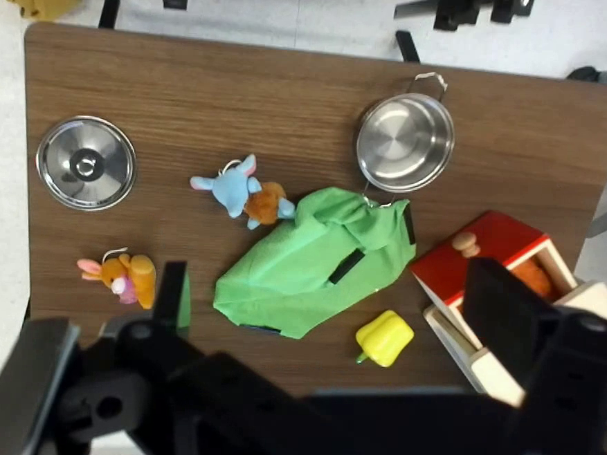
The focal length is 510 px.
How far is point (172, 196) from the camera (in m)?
0.530
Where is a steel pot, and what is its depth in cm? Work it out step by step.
Position in the image: (406, 142)
Edges: (361, 172), (448, 111)
Apparent size = √((448 − 361)² + (172 − 111)²) = 106 px
True size ≈ 10.2 cm
Distance = focal length × true size / apparent size = 510 × 10.2 / 106 = 49.1 cm
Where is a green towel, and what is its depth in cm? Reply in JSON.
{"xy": [298, 276], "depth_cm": 57.1}
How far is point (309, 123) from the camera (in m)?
0.520
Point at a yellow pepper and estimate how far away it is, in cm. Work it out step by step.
Position in the image: (385, 337)
Edges: (360, 362), (403, 319)
Apparent size = √((403 − 360)² + (362 − 319)²) = 61 px
True size ≈ 7.5 cm
Distance = focal length × true size / apparent size = 510 × 7.5 / 61 = 62.7 cm
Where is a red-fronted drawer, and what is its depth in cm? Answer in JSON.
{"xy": [493, 239], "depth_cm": 55.1}
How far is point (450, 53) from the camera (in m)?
1.205
